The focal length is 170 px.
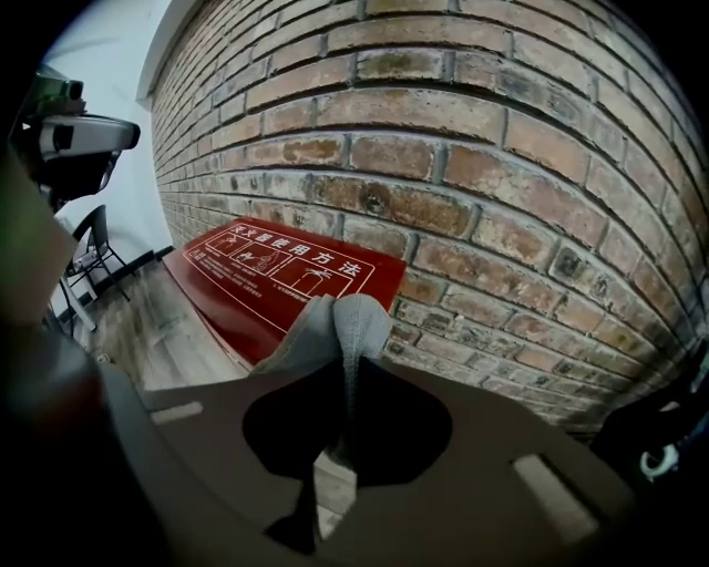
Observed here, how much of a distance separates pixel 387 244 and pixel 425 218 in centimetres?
6.6

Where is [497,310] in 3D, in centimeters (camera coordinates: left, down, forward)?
(-21.4, 5.0, 20.6)

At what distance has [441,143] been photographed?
146 mm

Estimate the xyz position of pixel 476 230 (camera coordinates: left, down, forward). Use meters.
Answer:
(-0.147, -0.057, 0.175)

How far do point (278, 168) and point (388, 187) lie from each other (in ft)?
0.666

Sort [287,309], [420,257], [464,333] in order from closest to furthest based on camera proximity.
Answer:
[287,309] → [420,257] → [464,333]

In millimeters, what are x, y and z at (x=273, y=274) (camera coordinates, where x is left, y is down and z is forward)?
(93, -4, 177)

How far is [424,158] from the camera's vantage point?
16.3 centimetres

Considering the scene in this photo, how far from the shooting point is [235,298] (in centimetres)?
14.7

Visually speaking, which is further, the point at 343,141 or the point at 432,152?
the point at 343,141

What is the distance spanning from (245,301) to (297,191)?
0.682 ft

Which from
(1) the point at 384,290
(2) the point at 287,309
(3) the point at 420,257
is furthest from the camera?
(3) the point at 420,257

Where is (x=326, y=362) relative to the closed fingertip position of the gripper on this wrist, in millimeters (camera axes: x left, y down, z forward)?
(10, -4, -17)

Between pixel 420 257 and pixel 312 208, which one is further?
pixel 312 208

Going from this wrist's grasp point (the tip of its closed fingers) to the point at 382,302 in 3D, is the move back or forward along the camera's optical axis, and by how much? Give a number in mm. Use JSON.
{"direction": "forward", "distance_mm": 54}

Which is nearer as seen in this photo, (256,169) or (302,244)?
(302,244)

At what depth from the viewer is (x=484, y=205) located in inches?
6.19

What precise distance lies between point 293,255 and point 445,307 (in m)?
0.240

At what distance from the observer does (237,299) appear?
0.480 ft

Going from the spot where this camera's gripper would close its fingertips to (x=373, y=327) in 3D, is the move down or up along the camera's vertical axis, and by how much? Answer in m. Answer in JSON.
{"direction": "up", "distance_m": 0.019}

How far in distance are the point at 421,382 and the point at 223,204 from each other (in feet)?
1.889

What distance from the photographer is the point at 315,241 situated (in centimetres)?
23.7

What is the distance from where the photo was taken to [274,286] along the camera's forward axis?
16.3cm

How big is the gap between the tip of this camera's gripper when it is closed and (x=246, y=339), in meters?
0.086

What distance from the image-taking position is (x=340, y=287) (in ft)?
0.557

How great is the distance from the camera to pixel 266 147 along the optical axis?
239mm

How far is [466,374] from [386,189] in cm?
39.6
